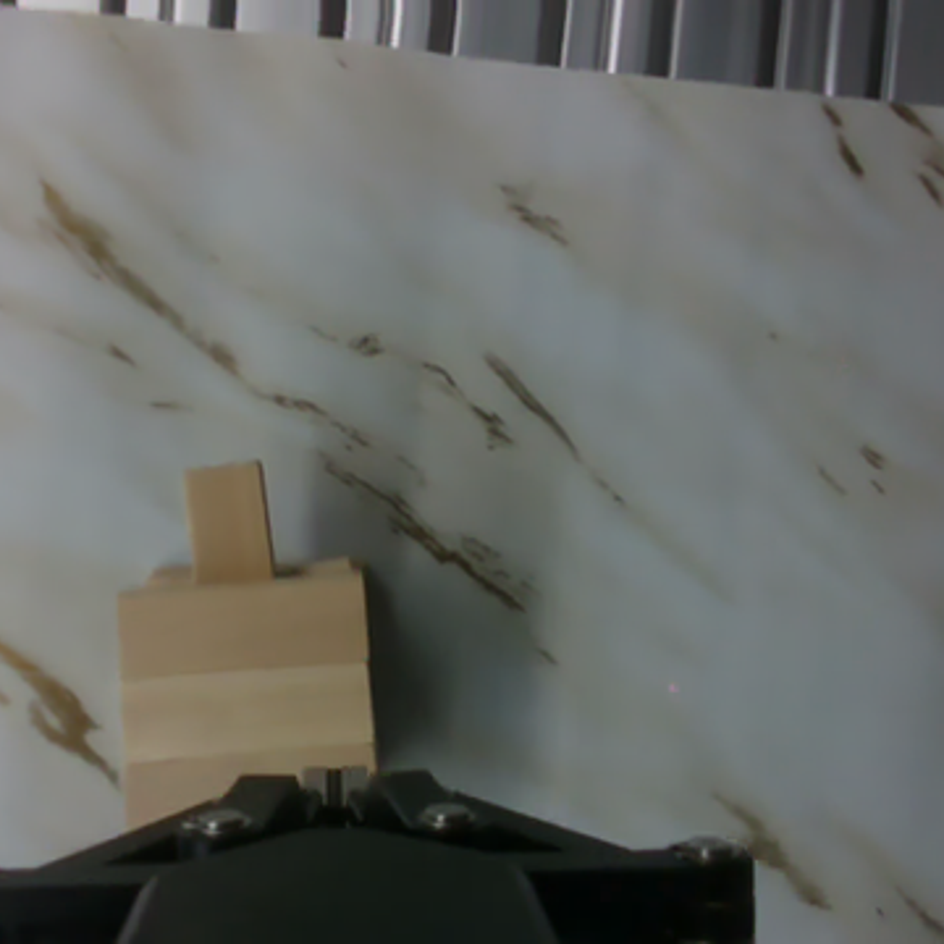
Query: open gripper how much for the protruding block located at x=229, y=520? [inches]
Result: approximately 1.0 inches
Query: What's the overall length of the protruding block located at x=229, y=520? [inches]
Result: approximately 1.4 inches
